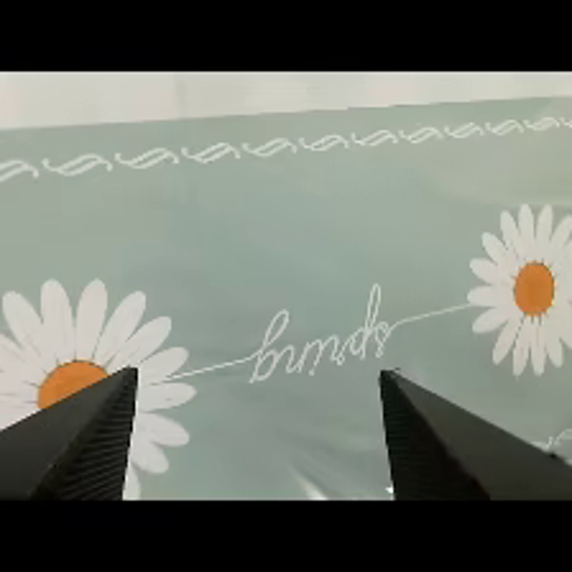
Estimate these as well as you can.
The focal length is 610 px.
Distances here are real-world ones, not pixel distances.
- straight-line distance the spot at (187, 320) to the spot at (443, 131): 21.1 centimetres.
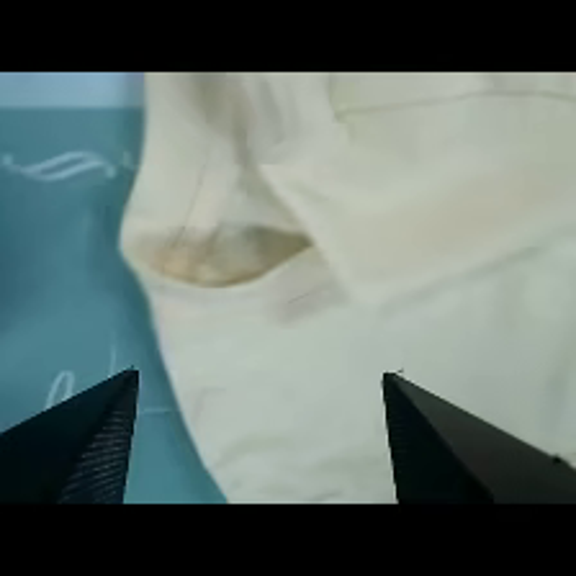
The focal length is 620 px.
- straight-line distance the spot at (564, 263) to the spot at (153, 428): 19.8 centimetres.
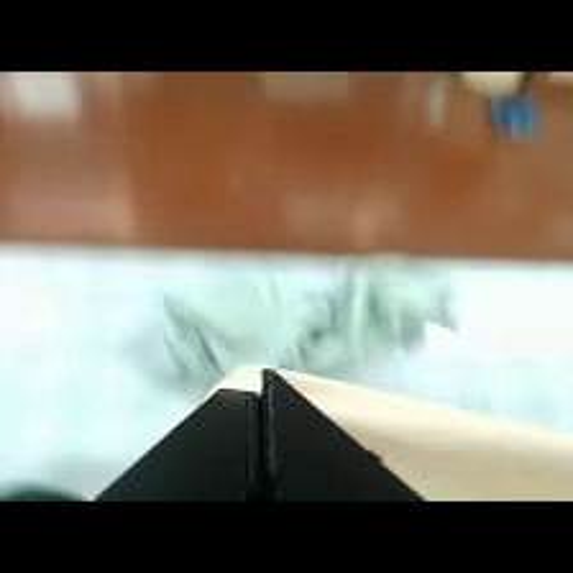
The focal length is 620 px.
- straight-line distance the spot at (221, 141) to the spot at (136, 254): 28.6 centimetres.
